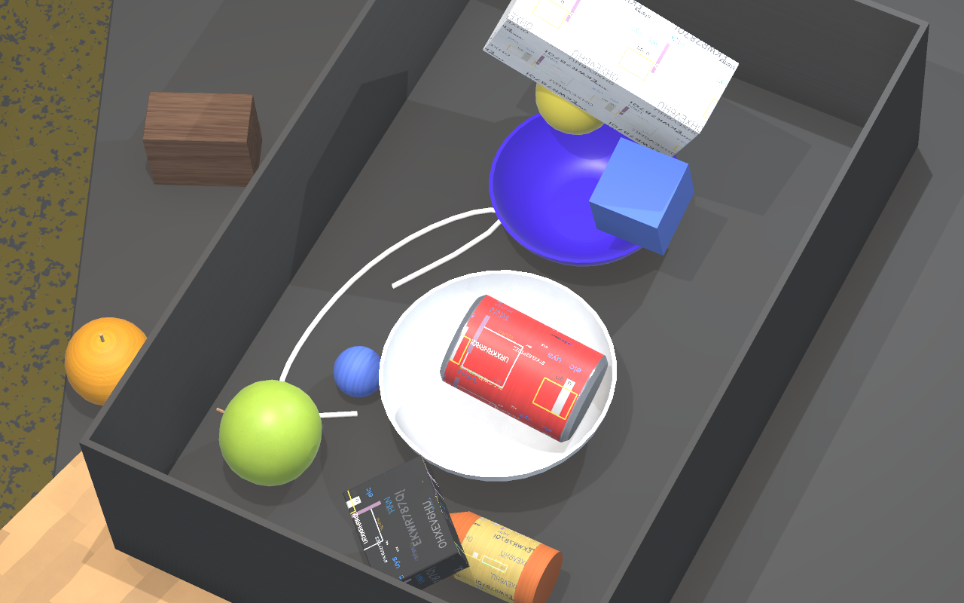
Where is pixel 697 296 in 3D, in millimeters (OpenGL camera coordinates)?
(170, 4, -2653)

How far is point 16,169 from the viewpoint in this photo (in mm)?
3615

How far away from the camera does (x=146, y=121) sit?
269.5cm

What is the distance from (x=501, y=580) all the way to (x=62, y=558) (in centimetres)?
34.4

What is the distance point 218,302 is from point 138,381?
11.5cm

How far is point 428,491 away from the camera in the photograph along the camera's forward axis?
2.493m

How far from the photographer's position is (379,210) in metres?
2.712

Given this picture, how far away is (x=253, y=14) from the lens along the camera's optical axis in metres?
2.827

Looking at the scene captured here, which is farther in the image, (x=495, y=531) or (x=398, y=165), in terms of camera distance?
(x=398, y=165)

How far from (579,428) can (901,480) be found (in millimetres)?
249

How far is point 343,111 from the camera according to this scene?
2.644m

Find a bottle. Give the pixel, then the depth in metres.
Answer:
[505, 561], 2.489 metres

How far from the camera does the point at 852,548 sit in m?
2.537

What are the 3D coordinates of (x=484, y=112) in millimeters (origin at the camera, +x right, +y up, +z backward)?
(2, 154, -2755)

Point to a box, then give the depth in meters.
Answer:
(407, 525), 2.485 meters

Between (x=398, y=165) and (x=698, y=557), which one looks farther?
(x=398, y=165)

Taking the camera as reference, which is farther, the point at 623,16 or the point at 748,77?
the point at 748,77

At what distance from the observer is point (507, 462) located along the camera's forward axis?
2.578 metres

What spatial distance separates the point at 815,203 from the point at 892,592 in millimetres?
346
